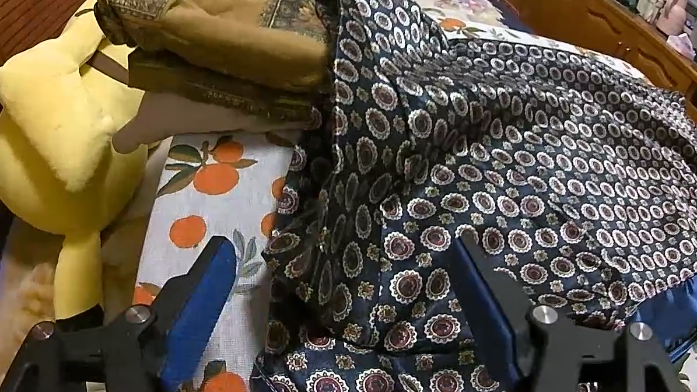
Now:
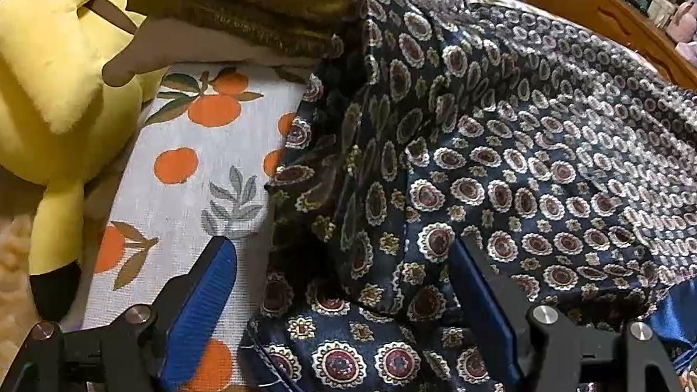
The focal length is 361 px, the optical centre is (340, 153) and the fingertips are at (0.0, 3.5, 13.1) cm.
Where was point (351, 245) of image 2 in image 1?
[330, 298]
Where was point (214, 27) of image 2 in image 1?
[208, 101]
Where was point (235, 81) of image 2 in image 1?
[232, 149]
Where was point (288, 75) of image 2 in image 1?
[278, 139]
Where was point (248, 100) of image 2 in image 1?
[244, 166]
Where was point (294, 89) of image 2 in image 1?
[283, 153]
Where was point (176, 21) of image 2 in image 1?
[174, 95]
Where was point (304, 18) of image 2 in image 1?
[286, 90]
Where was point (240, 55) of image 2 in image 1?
[234, 124]
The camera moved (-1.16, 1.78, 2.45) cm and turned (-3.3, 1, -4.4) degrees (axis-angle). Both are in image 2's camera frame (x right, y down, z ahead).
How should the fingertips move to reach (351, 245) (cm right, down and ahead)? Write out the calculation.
Match in image 1: (330, 298)
Lens distortion: small
With the camera's turn undone = (330, 298) rotated by (3.3, -1, 4.4) degrees = (314, 273)
Disparity in x = 314 − 351 = -37 px
Pixels from centre = 314 − 340 = -26 px
Depth = (focal length × move right − pixels from centre × move ahead) ÷ disparity = (361 × (-1.16) − (-26) × 2.45) ÷ (-37) = (-418.76 − (-63.7)) ÷ (-37) = -355.06 ÷ (-37) = 9.6 cm
Right of the camera = (x − centre x) × depth ÷ focal length = (351 − 340) × 9.6 ÷ 361 = 0.3 cm
Down from the camera = (y − centre y) × depth ÷ focal length = (245 − 153) × 9.6 ÷ 361 = 2.4 cm
From the fingertips = (right, down, depth) − fingertips = (0.3, 2.4, 9.6) − (0.0, 3.5, 13.1) = (0.3, -1.1, -3.5) cm
If I closed now, would that point be between the fingertips? no
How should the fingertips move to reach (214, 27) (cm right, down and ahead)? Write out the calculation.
Match in image 1: (208, 101)
Lens distortion: too large to triangulate
Depth by eye ≈ 16.4 cm
Right of the camera ≈ -6.3 cm
Down from the camera ≈ -6.3 cm
From the fingertips = (right, down, depth) − fingertips = (-6.3, -6.3, 16.4) − (0.0, 3.5, 13.1) = (-6.3, -9.8, 3.3) cm
If I closed now, would that point be between the fingertips? no
